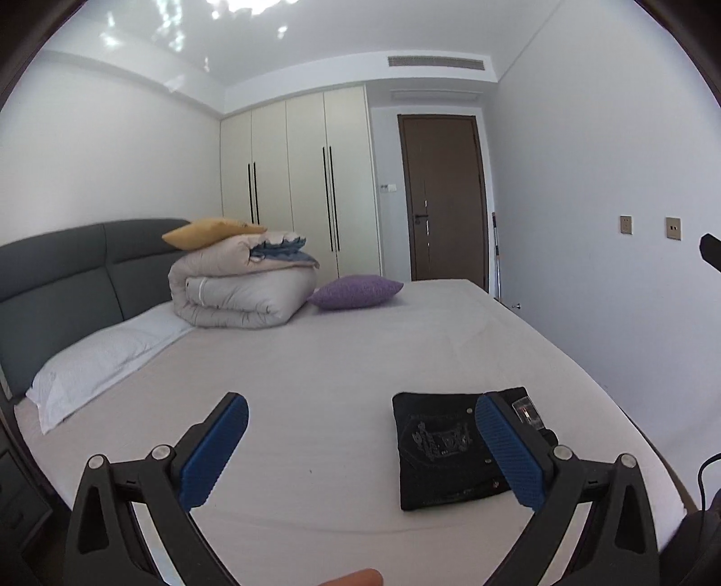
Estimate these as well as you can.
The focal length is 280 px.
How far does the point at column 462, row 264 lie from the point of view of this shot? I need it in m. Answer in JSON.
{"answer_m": 3.17}

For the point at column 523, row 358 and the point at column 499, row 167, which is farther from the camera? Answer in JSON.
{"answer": "point at column 499, row 167"}

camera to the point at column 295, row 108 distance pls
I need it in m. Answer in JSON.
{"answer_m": 2.25}

